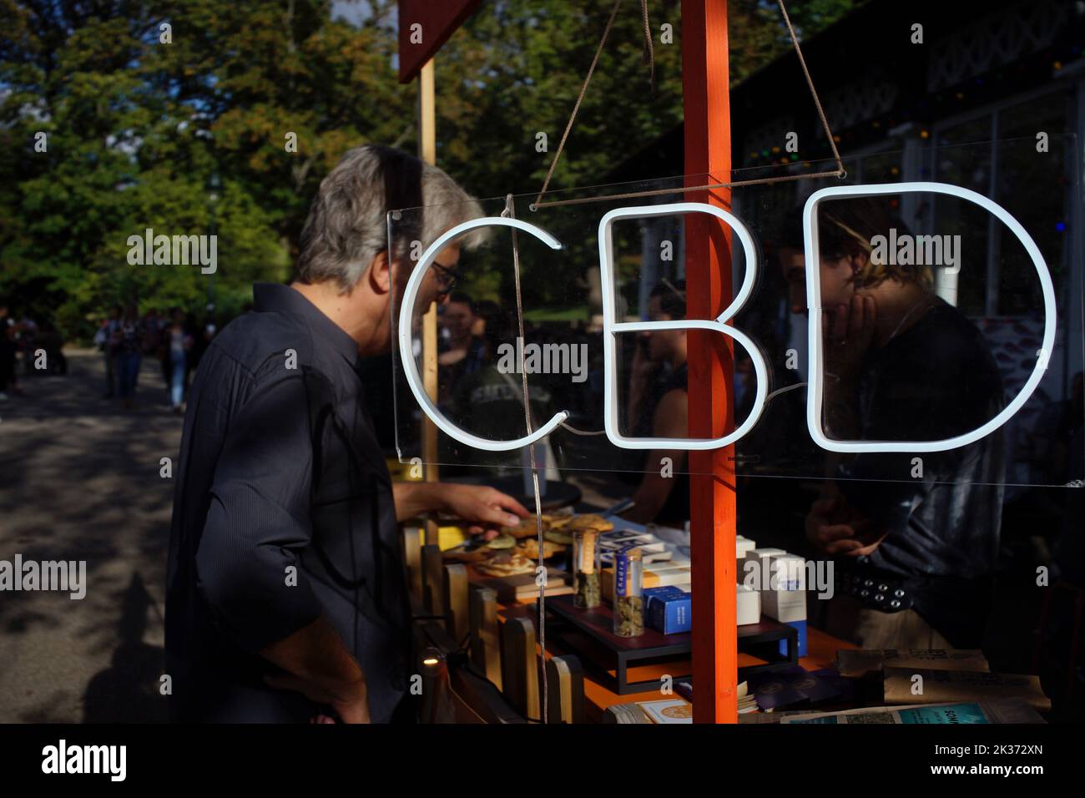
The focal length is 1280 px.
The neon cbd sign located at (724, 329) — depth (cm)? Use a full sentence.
The neon cbd sign located at (724, 329) sits 156 centimeters from the camera.
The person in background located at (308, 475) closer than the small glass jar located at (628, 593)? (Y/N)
Y
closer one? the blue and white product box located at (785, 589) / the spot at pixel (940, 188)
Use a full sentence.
Between the blue and white product box located at (785, 589) and the spot at pixel (940, 188), the lens is nearest to the spot at pixel (940, 188).
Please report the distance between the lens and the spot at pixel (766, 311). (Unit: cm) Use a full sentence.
The range from the camera to the spot at pixel (766, 311) is 156 centimeters.
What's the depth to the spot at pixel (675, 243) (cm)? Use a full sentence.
From the lens, the spot at pixel (675, 243) is about 158 centimeters away.
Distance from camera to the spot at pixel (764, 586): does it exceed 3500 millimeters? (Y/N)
N
